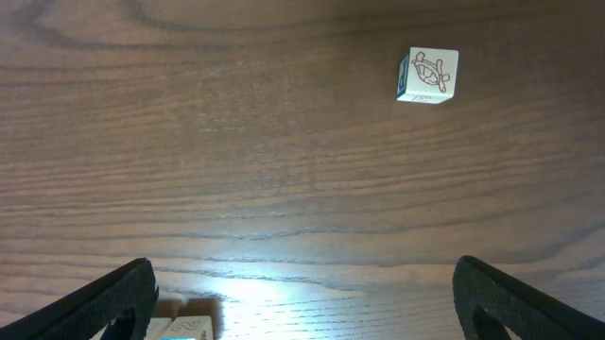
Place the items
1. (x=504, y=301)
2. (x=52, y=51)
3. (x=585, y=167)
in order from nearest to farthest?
(x=504, y=301)
(x=585, y=167)
(x=52, y=51)

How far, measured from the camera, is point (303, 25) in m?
0.230

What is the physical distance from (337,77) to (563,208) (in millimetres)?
190

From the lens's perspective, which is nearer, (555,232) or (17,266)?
(555,232)

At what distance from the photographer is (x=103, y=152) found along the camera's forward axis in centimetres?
25.0

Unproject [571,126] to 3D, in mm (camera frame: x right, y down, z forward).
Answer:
(195, -31, 217)

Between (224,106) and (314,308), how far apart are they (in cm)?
17.4

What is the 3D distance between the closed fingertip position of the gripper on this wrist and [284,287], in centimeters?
16.0

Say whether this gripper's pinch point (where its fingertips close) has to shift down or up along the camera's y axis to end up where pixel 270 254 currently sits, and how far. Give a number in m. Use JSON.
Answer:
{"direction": "down", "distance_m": 0.033}

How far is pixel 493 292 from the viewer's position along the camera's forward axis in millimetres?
72

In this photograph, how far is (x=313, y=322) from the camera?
24.2 centimetres

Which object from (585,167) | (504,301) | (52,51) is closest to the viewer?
(504,301)

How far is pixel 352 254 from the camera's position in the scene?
0.237 m

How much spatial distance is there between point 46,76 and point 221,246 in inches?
7.92

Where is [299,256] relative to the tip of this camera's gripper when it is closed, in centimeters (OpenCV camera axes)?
(0.0, 3.4, 14.6)

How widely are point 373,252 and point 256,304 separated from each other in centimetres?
10.2

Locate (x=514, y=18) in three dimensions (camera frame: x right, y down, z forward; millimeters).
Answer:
(154, -108, 217)

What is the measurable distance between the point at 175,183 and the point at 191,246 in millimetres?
52

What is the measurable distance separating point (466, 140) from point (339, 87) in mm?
101

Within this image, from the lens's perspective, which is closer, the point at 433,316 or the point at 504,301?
the point at 504,301

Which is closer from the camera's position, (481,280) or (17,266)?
(481,280)

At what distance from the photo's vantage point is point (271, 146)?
238 mm

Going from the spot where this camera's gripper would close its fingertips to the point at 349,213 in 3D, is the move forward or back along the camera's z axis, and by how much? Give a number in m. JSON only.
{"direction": "forward", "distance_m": 0.140}

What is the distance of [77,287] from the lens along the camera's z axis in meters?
0.259

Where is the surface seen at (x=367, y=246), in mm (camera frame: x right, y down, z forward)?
(52, 60, 235)

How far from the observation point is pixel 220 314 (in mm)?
249

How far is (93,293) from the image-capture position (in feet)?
0.241
